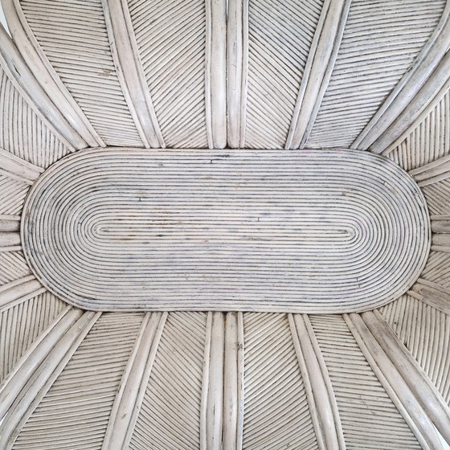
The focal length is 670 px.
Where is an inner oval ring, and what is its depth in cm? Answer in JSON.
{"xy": [227, 231], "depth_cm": 73.5}
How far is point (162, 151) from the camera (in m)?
0.725
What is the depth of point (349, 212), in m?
0.737
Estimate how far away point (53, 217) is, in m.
0.736
